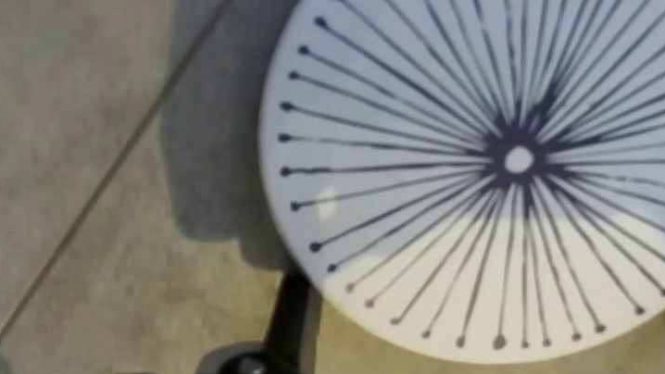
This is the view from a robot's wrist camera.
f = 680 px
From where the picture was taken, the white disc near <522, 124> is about 0.13 m away.
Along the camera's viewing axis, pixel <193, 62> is 0.14 m out.
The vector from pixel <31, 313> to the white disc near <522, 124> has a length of 0.12 m.
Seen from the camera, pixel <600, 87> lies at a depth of 0.13 m.
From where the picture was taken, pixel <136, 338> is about 0.16 m away.
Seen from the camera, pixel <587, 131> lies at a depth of 0.13 m.
